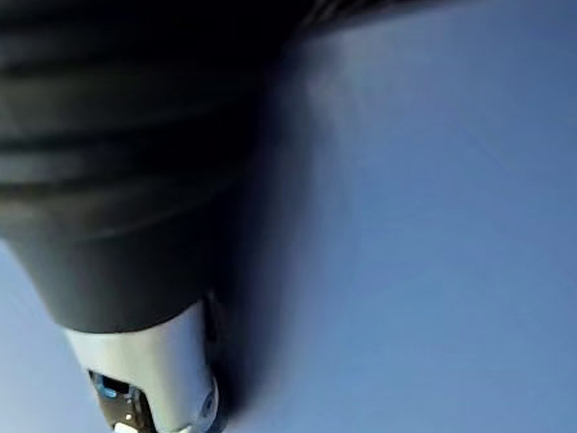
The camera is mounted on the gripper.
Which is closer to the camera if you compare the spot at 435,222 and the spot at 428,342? The closer one is the spot at 435,222.
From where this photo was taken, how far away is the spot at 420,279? The spot at 420,279 sits about 7.6 centimeters away.
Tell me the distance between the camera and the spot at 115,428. Maybe 9.3 centimeters.
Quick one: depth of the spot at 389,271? That's 7.4 centimeters.
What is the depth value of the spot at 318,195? 7.5 centimeters, roughly.
